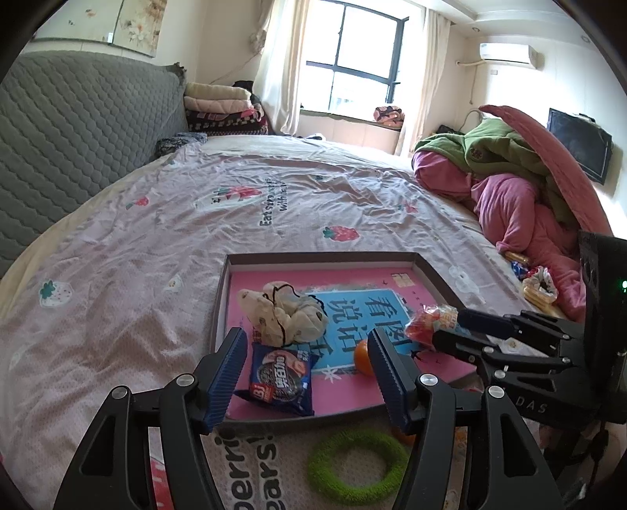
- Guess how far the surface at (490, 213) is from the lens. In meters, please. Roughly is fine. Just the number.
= 0.57
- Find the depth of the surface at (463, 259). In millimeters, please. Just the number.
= 448
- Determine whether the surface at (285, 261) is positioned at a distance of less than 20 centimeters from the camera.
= No.
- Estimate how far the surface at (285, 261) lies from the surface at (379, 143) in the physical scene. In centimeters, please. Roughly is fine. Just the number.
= 293
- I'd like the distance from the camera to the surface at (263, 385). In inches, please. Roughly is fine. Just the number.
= 7
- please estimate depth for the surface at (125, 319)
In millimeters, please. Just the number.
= 220
